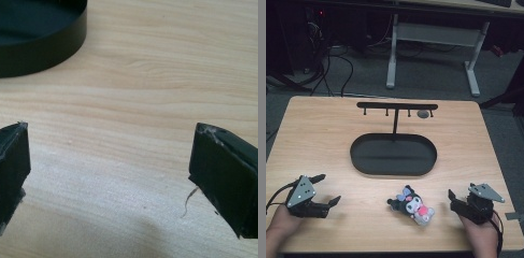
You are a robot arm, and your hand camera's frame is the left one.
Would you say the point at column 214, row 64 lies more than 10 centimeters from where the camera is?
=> yes
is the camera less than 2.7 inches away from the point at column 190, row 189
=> no
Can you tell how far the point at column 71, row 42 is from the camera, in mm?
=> It's 193 millimeters away.
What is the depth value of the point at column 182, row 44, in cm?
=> Its depth is about 24.2 centimeters.
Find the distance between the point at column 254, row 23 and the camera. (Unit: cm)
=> Depth: 29.2 centimeters.
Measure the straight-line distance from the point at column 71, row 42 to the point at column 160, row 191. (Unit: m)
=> Just about 0.140 meters.
